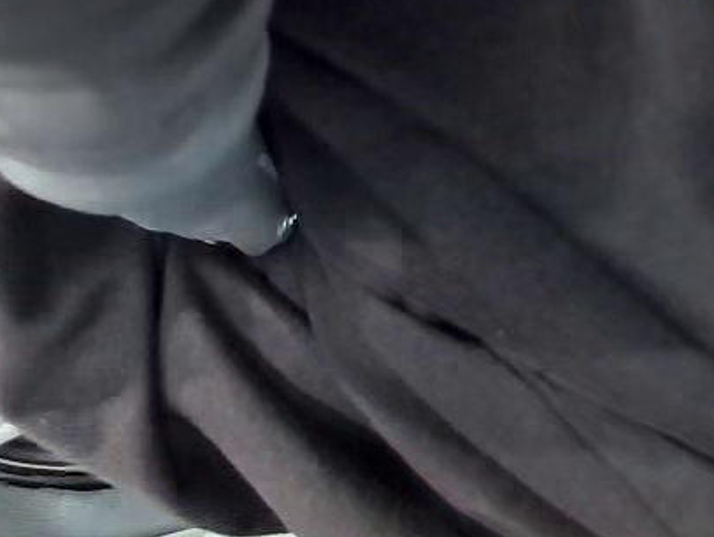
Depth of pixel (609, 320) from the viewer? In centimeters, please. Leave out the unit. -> 9.4
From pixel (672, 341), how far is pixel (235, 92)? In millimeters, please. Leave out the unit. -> 78
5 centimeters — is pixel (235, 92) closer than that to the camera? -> No.
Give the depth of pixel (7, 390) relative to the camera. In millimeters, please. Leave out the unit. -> 107
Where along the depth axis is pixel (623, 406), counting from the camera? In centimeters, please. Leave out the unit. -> 9.6
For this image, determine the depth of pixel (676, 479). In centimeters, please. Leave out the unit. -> 9.3
